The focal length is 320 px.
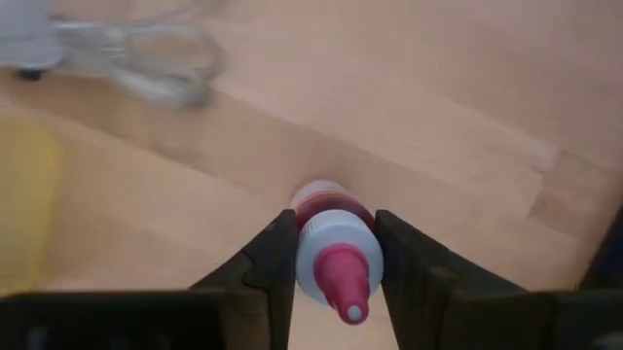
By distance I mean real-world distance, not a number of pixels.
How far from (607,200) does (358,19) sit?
19.9 cm

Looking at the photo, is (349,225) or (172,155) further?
(172,155)

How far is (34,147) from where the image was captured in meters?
0.187

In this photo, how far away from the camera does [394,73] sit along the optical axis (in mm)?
192

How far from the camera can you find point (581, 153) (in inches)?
7.91

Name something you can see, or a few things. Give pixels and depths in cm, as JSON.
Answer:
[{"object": "small food coloring bottle", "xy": [336, 255], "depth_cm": 8.7}]

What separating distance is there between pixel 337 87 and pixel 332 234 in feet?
0.400

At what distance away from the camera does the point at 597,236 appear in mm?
206

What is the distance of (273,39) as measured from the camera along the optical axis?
0.615 ft

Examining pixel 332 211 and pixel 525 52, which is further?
pixel 525 52

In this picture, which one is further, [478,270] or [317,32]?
[317,32]

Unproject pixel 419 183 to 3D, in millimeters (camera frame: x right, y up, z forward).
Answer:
(67, -5, 199)

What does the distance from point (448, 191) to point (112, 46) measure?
0.676ft

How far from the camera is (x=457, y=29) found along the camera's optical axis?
0.191 metres

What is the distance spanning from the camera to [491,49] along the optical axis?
0.193 meters

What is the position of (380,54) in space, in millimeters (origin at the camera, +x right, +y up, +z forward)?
(41, 73, 191)

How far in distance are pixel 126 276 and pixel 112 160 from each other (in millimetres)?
73

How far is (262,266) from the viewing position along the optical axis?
65 mm
